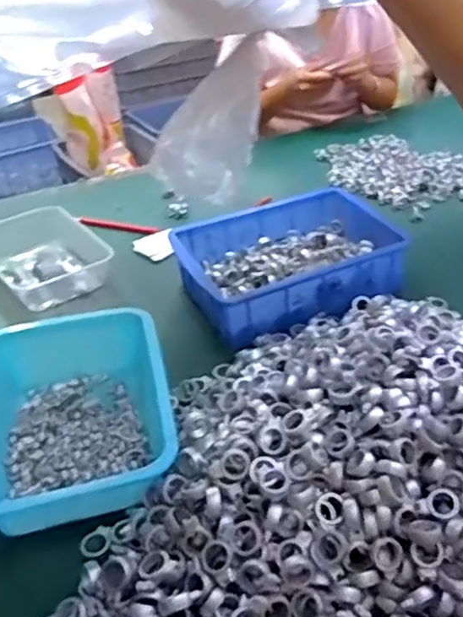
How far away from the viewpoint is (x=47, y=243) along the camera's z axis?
41.52 inches

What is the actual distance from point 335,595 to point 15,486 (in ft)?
1.097

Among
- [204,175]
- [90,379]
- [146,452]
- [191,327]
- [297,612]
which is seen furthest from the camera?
[191,327]

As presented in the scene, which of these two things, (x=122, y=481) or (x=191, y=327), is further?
(x=191, y=327)

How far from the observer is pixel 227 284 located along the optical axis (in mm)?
885

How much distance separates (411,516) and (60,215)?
0.744 m

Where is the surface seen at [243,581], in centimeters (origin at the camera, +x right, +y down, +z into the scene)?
(1.1, 22.1, 54.0)

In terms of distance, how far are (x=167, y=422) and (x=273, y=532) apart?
0.151m

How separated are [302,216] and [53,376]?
1.401 ft

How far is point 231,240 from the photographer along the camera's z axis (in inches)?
37.84

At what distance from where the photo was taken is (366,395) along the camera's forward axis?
60.0 centimetres

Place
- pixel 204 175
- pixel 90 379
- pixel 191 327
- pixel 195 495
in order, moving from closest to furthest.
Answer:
1. pixel 204 175
2. pixel 195 495
3. pixel 90 379
4. pixel 191 327

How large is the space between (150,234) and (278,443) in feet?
1.823

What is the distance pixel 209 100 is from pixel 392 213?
0.683 m

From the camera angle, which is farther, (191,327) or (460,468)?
(191,327)

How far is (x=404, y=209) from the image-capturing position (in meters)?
1.073

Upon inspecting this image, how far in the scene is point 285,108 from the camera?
1.450m

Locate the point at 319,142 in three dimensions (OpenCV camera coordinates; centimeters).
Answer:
(19.5, -36.9, 139.0)

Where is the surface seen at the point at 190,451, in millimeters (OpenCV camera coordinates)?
(-36, 128, 597)

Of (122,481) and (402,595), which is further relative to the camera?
(122,481)

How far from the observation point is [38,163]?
2724 millimetres

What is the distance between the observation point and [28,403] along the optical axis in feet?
2.532

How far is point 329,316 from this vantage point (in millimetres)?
829
